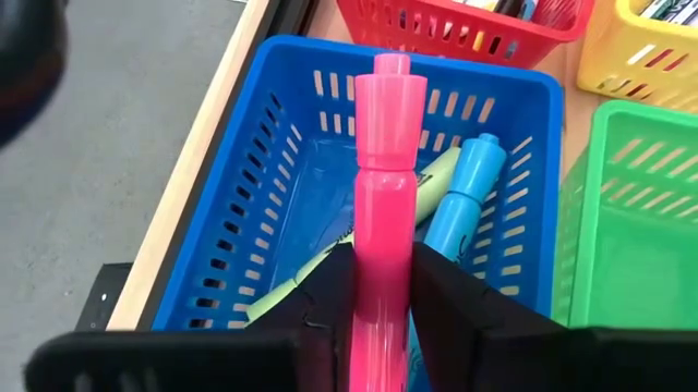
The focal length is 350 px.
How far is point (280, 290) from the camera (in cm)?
15.4
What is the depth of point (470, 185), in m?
0.142
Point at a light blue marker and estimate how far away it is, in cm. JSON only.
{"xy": [483, 156], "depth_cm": 14.2}
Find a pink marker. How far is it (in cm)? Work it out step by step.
Position in the image: (390, 90)
Endpoints: (355, 222), (412, 223)
Span in the image = √((412 − 355)² + (223 − 222)²) = 57 px
True span ≈ 1.5 cm
Distance = focal length × true span ÷ span in the image = 350 × 1.5 ÷ 57 = 9.2 cm
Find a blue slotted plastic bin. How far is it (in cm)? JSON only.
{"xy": [273, 213], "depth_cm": 16.1}
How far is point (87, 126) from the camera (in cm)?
113.4
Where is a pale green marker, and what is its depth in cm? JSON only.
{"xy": [437, 173], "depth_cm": 15.6}
